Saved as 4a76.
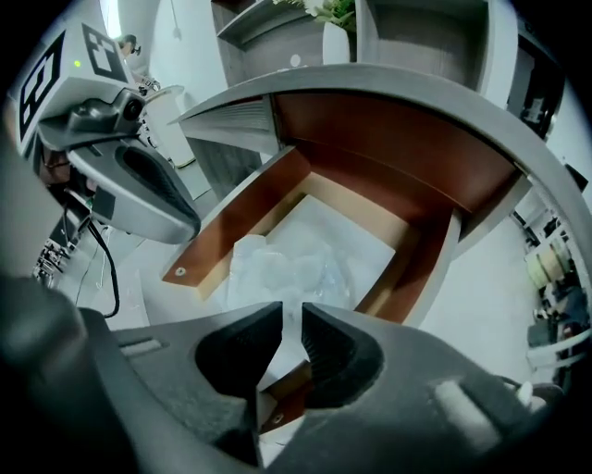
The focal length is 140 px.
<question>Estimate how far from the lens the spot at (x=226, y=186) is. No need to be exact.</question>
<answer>74 cm</answer>
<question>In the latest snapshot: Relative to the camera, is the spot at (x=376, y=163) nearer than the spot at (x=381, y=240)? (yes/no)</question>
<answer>yes</answer>
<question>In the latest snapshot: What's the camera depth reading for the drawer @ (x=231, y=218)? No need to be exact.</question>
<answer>15 cm</answer>
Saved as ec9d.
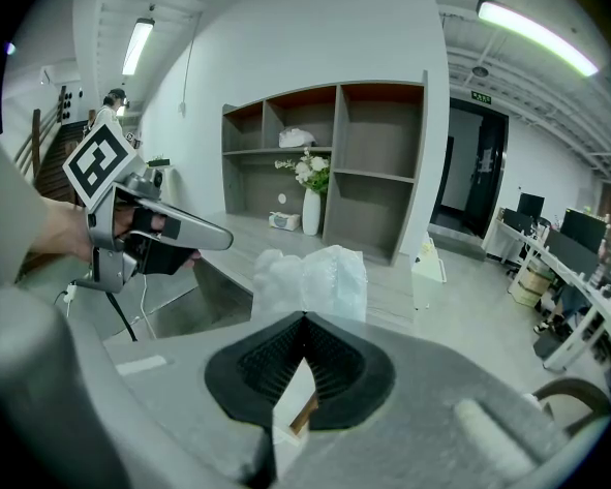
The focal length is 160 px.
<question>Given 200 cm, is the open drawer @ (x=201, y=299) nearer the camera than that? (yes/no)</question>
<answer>yes</answer>
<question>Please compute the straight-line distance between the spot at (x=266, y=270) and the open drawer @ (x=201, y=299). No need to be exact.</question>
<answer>105 cm</answer>
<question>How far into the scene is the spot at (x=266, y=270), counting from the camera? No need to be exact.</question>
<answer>14 cm</answer>
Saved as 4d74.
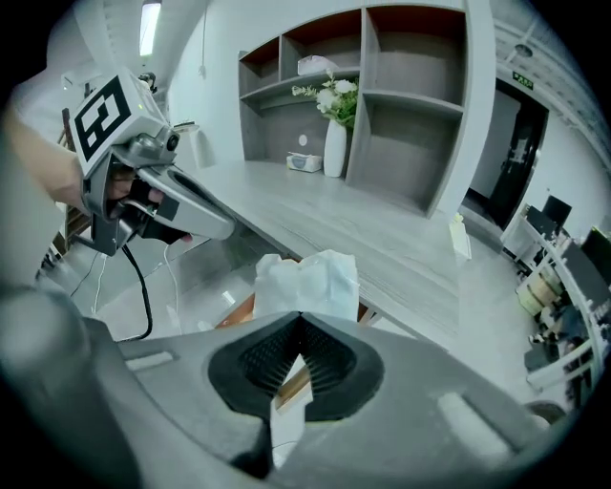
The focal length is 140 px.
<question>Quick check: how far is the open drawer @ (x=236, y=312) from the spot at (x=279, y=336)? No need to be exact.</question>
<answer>21 cm</answer>
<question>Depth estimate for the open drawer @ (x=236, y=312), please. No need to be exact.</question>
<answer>25 cm</answer>
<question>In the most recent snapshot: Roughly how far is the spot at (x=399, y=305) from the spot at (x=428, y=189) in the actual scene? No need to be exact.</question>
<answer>42 cm</answer>
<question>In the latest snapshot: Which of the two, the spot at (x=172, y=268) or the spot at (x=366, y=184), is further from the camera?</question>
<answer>the spot at (x=172, y=268)</answer>
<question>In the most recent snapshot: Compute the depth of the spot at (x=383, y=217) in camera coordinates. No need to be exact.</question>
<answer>28 cm</answer>
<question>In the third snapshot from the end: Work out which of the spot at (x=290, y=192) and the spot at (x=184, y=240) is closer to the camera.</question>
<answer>the spot at (x=184, y=240)</answer>
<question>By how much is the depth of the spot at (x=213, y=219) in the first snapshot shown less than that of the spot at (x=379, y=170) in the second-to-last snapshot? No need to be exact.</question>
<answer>35 cm</answer>
